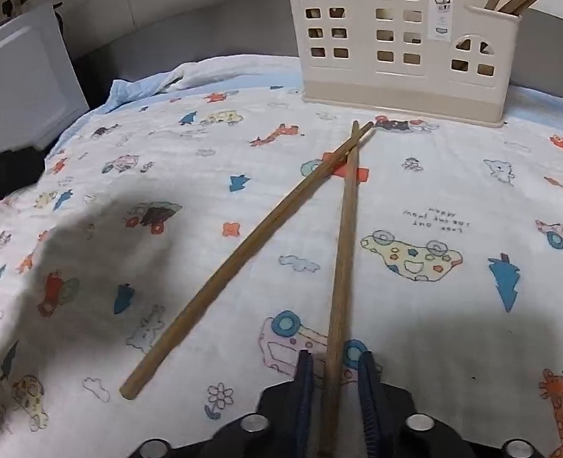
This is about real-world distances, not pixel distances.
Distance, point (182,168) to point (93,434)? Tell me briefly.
It's about 7.9 inches.

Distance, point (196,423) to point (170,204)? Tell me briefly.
It's about 6.0 inches.

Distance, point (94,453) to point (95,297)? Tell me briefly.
It's about 3.7 inches.

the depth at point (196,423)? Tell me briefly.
Somewhere near 4.5 inches.

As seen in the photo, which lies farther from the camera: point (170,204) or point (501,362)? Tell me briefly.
Point (170,204) is further.

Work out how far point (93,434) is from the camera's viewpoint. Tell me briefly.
Estimated at 4.5 inches.

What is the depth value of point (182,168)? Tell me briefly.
About 10.1 inches.

